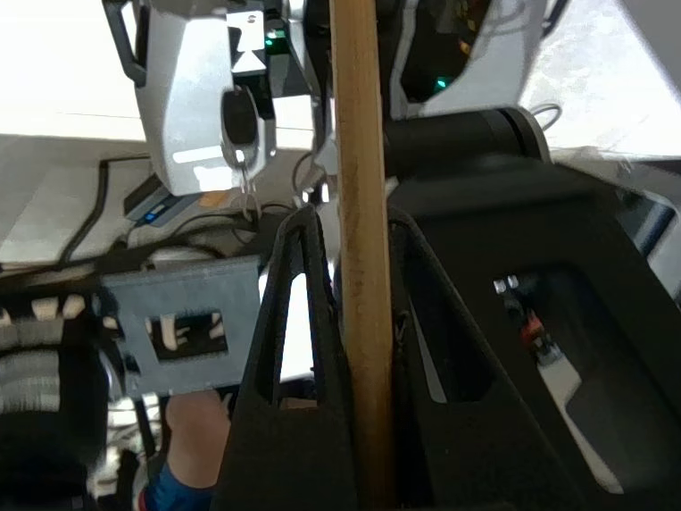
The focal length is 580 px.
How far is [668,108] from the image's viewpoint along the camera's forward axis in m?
1.383

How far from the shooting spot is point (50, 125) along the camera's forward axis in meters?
1.035

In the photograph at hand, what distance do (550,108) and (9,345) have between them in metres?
1.205

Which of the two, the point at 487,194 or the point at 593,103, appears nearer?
the point at 487,194

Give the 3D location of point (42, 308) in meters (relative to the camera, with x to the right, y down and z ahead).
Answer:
(-0.195, 0.035, 0.364)

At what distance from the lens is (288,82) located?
3.017 feet

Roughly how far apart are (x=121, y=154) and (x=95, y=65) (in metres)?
0.240

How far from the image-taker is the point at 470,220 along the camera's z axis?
404 millimetres

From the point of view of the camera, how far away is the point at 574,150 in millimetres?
1466

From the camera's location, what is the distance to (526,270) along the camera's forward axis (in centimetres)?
38.3

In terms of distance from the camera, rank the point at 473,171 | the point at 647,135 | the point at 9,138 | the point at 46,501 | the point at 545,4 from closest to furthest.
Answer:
the point at 46,501
the point at 473,171
the point at 545,4
the point at 9,138
the point at 647,135

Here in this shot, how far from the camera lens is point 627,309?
362 mm

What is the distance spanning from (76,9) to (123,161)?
0.372m

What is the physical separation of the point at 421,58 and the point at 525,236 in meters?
0.485

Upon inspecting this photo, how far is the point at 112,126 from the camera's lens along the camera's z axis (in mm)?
1073

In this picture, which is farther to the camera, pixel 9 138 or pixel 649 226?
pixel 9 138

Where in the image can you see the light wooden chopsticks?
(359, 181)

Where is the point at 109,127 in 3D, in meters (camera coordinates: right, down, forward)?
(-0.443, -0.245, 1.071)
